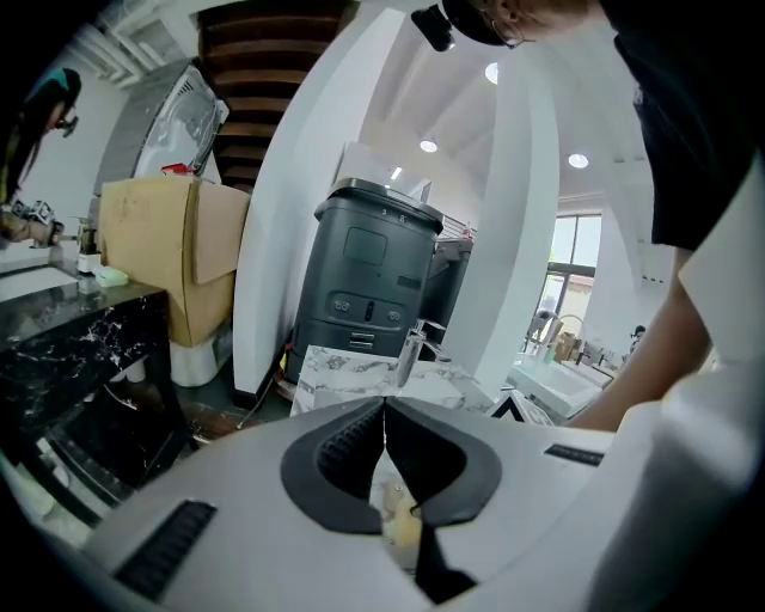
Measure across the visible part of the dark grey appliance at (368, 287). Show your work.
True size ~ 50.2 cm
Edges: (307, 276), (422, 297)
Apparent size = sqrt((422 - 307)**2 + (297 - 276)**2) = 117 px
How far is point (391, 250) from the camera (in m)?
0.70
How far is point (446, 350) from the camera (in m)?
0.75
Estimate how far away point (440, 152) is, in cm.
386.4
